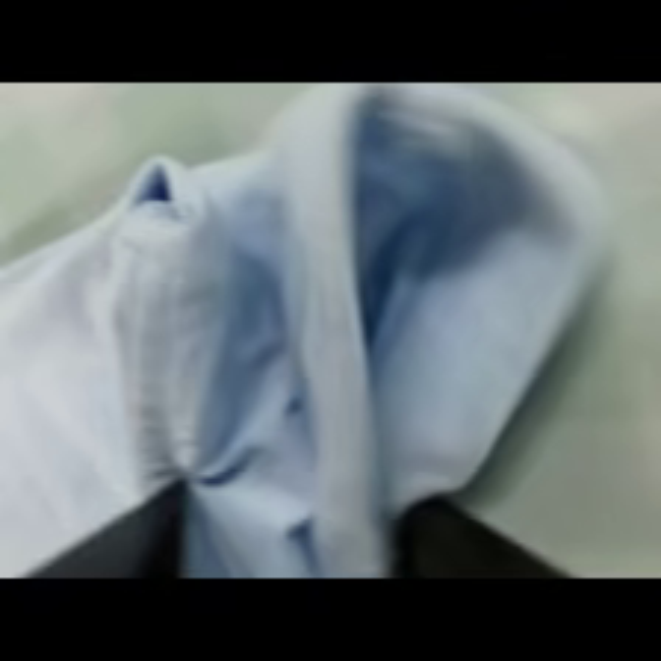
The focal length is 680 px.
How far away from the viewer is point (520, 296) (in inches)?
5.72

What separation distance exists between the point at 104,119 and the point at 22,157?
0.046 meters

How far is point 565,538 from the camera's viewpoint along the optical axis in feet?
0.483

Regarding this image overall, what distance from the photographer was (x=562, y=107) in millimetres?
128

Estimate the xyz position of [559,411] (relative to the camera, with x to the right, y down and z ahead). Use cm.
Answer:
(5.8, 0.9, 14.4)

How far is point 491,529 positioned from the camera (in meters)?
0.160

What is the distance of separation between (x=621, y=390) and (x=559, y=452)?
0.74 inches

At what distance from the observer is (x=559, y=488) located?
0.477 feet

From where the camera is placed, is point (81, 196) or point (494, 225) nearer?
point (494, 225)

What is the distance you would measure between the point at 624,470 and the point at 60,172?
187mm

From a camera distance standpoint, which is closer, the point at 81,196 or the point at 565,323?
the point at 565,323

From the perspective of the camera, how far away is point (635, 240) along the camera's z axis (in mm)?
126

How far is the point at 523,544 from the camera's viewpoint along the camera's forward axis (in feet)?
0.507

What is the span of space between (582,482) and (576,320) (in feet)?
0.112

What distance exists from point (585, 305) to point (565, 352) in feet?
0.035

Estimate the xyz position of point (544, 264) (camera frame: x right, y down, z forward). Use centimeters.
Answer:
(5.4, -2.2, 14.1)

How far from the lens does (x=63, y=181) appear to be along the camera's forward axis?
8.78 inches

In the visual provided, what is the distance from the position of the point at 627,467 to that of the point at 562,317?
1.29 inches

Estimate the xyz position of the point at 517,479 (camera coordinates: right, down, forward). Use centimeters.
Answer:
(5.2, 2.5, 15.2)

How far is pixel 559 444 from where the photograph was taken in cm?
14.3

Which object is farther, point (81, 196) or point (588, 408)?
point (81, 196)
